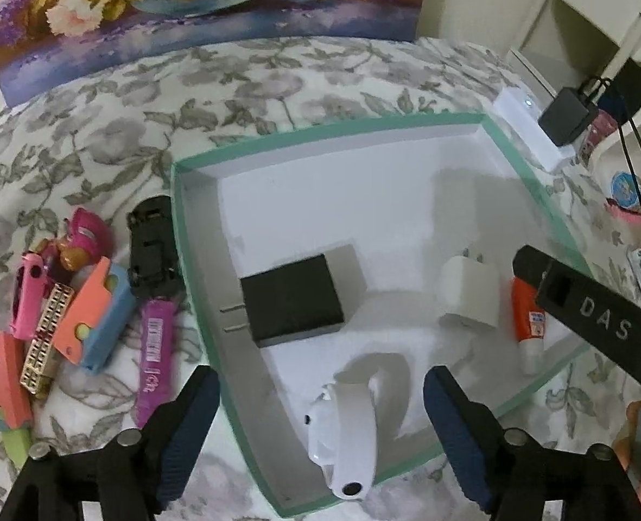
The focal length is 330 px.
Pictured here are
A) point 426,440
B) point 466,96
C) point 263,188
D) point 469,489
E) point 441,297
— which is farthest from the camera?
point 466,96

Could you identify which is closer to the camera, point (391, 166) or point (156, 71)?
point (391, 166)

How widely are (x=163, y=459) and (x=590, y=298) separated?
0.14 meters

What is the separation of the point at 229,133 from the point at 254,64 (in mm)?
122

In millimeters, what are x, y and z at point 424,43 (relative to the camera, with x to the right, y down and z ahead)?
(151, -322, 399)

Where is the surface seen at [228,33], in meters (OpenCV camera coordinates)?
(-0.113, -0.285, 0.334)

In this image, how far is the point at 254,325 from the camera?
17.3 cm

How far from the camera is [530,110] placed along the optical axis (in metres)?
0.31

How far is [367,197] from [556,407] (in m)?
0.23

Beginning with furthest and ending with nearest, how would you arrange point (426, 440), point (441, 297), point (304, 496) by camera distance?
point (441, 297) → point (426, 440) → point (304, 496)

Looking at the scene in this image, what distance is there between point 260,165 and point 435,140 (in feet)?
0.55

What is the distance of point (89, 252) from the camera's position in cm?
18.4

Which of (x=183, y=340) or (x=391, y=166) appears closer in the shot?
(x=183, y=340)

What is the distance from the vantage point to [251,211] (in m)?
0.23

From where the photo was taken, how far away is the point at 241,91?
29.5 centimetres

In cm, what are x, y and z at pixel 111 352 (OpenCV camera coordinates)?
(-13.6, 5.8, 18.0)

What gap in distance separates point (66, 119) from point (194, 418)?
37.2 cm

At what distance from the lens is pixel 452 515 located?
6.17 inches

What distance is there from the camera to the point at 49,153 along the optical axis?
0.24m

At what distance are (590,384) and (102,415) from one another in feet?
1.25

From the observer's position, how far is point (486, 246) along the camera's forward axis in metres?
0.24

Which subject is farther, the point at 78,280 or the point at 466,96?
the point at 466,96

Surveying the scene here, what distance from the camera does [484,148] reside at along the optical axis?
0.977 feet
